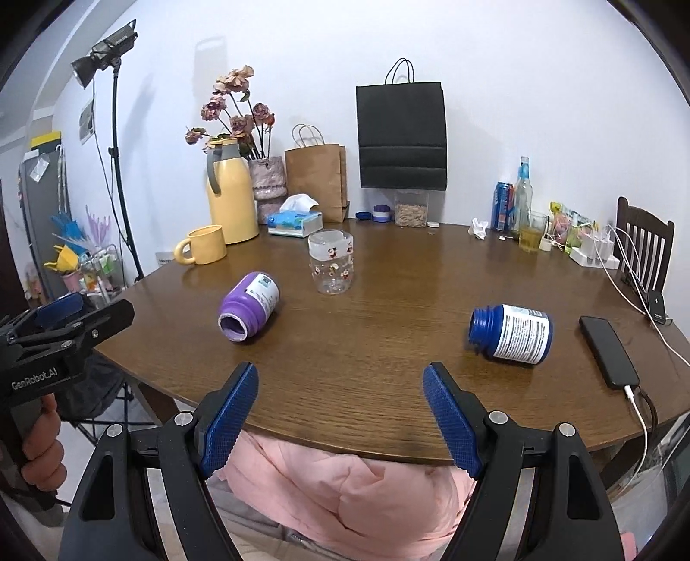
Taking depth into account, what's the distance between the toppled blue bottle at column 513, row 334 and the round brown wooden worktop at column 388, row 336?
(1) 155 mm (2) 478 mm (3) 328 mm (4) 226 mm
1
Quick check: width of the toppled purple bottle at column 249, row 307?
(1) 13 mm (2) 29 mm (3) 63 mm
3
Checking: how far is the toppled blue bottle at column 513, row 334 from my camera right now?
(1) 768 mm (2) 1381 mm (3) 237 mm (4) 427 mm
3
